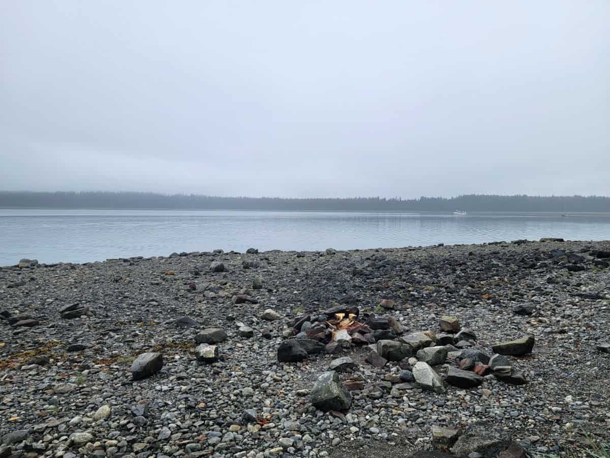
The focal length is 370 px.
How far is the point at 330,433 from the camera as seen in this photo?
15.0 ft

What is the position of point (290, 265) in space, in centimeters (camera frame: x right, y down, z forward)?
(-72, 175, 1762)

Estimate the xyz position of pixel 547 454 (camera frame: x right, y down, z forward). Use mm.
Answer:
(2562, 2375, 3855)

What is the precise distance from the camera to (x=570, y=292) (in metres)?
10.2

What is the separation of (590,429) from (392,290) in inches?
309

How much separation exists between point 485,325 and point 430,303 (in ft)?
7.39

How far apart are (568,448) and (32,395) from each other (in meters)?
7.11

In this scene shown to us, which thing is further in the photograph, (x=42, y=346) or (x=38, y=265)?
(x=38, y=265)

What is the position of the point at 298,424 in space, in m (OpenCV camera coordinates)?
(-0.08, 2.54, 4.76)

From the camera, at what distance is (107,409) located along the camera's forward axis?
5016 mm

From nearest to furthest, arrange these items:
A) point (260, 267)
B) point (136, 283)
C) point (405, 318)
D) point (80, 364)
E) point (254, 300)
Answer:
point (80, 364), point (405, 318), point (254, 300), point (136, 283), point (260, 267)

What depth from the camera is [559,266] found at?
13.4 metres

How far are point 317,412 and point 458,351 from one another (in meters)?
3.12

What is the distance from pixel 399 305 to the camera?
10570 mm

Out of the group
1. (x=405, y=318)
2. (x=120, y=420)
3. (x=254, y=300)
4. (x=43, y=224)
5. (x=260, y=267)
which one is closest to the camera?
(x=120, y=420)

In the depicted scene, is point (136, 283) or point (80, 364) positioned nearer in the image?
point (80, 364)

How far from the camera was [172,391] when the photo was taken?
562 centimetres

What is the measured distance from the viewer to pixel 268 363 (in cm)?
683

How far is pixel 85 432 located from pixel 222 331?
366cm

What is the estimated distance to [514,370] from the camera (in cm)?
563

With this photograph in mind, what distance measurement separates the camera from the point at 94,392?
18.4ft

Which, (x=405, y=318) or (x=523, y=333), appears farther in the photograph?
(x=405, y=318)

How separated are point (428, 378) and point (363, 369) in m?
1.19
